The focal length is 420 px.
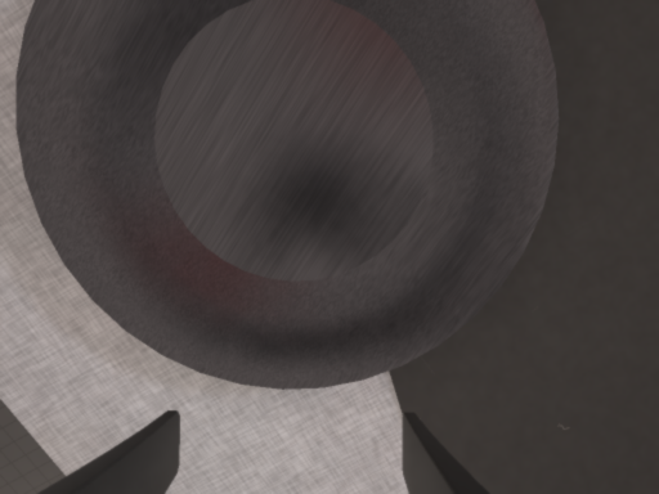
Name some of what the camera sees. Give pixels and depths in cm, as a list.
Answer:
- plate [287, 171]: 18.9 cm

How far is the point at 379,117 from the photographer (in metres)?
0.185

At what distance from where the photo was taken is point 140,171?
18.4cm

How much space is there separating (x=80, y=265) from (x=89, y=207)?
0.98 inches

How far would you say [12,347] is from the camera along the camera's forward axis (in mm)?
209

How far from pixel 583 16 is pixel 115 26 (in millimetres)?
198

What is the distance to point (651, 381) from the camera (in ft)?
0.736

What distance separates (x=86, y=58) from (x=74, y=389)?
0.525 ft

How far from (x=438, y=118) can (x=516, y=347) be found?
0.124 m

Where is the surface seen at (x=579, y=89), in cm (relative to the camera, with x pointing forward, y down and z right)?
(19.0, -7.2, 11.4)

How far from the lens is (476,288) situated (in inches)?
7.36

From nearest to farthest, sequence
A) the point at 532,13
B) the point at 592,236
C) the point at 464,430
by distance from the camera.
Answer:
1. the point at 532,13
2. the point at 592,236
3. the point at 464,430

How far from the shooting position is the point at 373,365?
7.56 inches

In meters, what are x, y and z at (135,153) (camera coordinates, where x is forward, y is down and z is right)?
(0.182, -0.041, -0.085)

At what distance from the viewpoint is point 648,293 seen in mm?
213

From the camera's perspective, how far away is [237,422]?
222 millimetres

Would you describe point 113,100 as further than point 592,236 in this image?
No

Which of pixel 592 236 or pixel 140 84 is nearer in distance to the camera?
pixel 140 84
